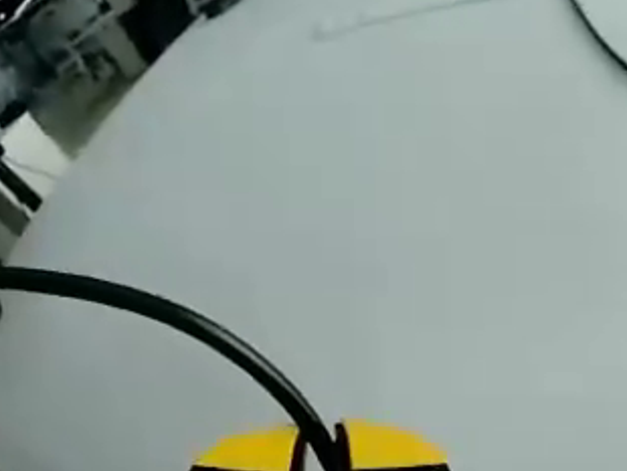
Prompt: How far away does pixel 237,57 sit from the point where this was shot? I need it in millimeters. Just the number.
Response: 598

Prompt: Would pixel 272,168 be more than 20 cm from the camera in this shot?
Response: Yes

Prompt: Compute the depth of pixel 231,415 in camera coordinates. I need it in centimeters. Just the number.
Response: 21.8

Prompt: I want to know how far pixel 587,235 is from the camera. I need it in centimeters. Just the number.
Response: 19.1

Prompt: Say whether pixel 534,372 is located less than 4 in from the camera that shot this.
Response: No

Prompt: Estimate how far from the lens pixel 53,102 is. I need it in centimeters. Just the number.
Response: 422.5

